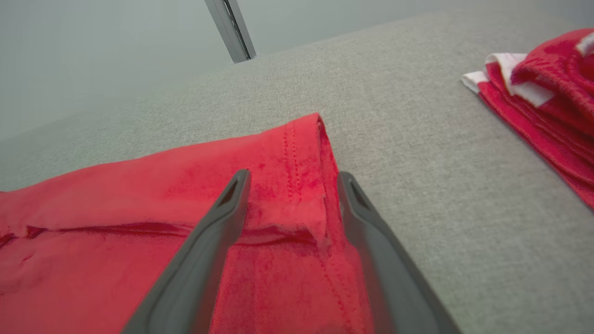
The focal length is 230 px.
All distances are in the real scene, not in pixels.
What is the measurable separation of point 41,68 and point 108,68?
18.9 centimetres

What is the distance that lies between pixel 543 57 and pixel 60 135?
1.611ft

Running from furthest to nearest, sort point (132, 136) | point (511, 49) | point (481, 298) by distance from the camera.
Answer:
point (132, 136) → point (511, 49) → point (481, 298)

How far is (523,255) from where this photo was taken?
94 millimetres

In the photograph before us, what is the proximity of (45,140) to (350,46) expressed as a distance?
422 mm

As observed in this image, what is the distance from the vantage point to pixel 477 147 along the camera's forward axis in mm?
131

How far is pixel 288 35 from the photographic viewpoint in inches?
21.42

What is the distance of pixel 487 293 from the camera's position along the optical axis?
0.295 feet

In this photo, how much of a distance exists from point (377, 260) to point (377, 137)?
101 mm

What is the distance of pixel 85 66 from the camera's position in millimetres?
567

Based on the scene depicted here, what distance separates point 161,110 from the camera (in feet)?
0.83

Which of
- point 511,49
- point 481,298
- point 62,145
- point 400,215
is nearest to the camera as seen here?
point 481,298

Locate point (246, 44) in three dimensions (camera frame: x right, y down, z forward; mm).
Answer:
(-120, -297, 558)

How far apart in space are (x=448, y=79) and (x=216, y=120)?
0.20m

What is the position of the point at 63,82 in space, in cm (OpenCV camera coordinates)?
(-63.8, -22.6, 59.9)

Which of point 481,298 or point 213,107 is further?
point 213,107

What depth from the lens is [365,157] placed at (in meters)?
0.14

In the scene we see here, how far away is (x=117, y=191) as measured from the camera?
0.502ft

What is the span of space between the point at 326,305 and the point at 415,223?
2.30 inches

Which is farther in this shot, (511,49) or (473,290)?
(511,49)

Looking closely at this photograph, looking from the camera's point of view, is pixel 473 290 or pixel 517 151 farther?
pixel 517 151

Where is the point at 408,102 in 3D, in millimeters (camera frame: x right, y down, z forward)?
(84, -46, 167)

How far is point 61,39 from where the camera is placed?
515 millimetres
